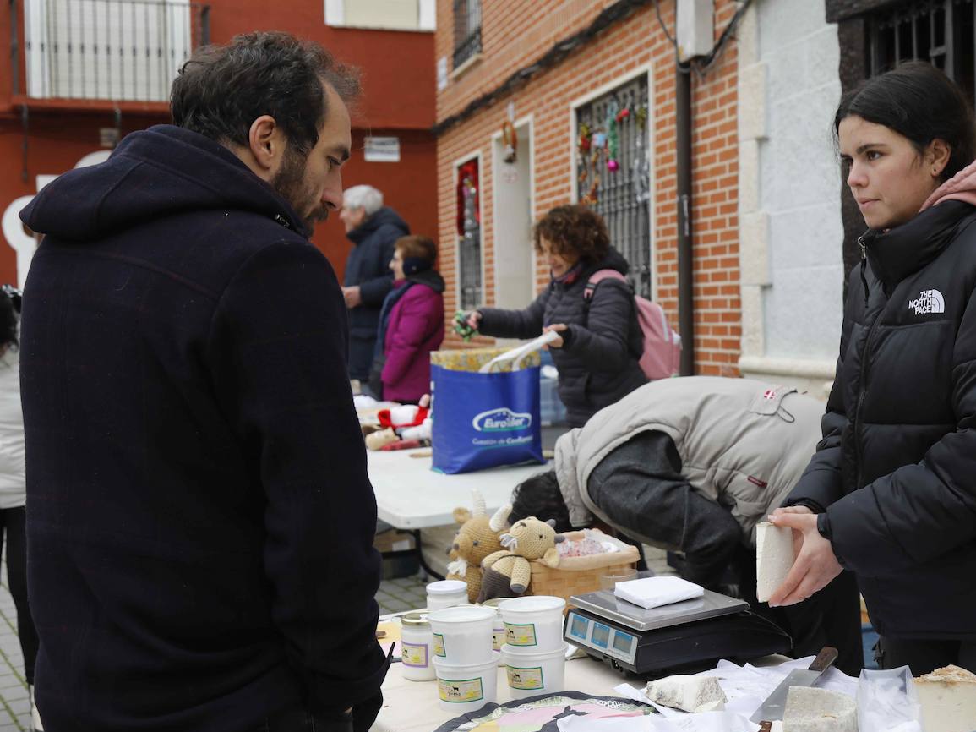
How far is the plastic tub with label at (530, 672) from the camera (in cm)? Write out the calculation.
Opposite edges: (505, 669), (565, 669)
Real size ≈ 11.0 cm
Size in the image = 565 - 505 = 60 px
Focal length ≈ 1150 px
Distance = focal length * real size / size in the image = 1150 * 11.0 / 60 = 210.8 cm
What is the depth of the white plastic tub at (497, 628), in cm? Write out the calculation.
Opposite edges: (485, 601), (500, 651)
Real size ≈ 10.7 cm
Size in the image = sqrt((500 - 485)^2 + (651 - 601)^2) = 52 px
Distance = focal length * real size / size in the image = 1150 * 10.7 / 52 = 236.6 cm
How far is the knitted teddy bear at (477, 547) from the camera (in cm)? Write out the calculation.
Opposite edges: (495, 511), (473, 603)
Real size ≈ 23.7 cm
Size in the image = sqrt((495 - 473)^2 + (603 - 511)^2) = 95 px
Distance = focal length * real size / size in the image = 1150 * 23.7 / 95 = 286.9 cm
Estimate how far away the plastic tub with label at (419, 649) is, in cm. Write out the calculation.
Opposite edges: (413, 611), (418, 681)
Real size ≈ 14.0 cm
Size in the image = sqrt((418 - 413)^2 + (681 - 611)^2) = 70 px
Distance = focal length * real size / size in the image = 1150 * 14.0 / 70 = 230.0 cm
